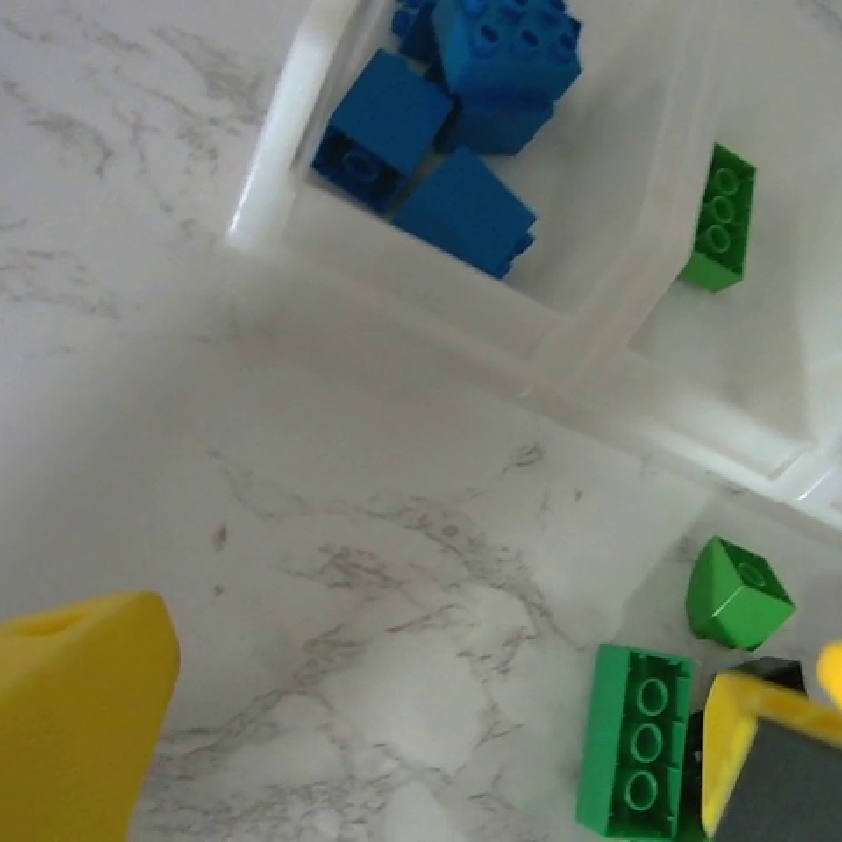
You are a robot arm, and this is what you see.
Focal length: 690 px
What's the physical length of the blue brick at (x=386, y=121), in cm? Answer in JSON. Answer: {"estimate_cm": 4.8}
